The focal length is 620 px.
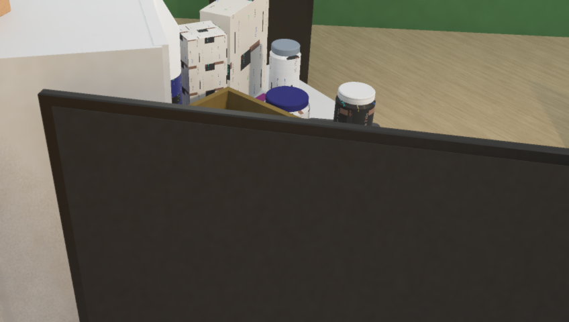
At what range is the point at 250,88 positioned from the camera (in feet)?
4.289

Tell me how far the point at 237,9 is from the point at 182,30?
12.9cm

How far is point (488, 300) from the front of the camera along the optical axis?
1.530 feet

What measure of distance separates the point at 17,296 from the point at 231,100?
607 millimetres

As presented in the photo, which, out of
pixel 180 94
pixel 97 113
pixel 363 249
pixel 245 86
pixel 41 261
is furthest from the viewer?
pixel 245 86

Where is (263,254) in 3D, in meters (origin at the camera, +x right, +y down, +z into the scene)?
(-0.016, 0.071, 0.474)

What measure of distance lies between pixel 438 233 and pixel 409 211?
0.028 meters

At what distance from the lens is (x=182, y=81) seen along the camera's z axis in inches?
44.33

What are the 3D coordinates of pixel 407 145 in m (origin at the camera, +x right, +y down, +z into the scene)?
(0.080, -0.010, 0.406)

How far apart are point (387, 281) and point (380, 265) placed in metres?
0.017

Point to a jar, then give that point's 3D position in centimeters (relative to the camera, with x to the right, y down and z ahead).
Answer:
(284, 64), at (0.1, -18.9, 121.8)

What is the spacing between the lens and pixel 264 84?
1.379 metres

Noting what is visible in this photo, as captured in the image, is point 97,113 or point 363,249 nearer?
point 97,113

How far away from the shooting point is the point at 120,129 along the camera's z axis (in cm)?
43.1

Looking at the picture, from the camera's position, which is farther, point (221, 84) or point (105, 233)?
point (221, 84)

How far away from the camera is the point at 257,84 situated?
134.1cm

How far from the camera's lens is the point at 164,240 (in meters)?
0.481

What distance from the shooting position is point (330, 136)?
1.347ft
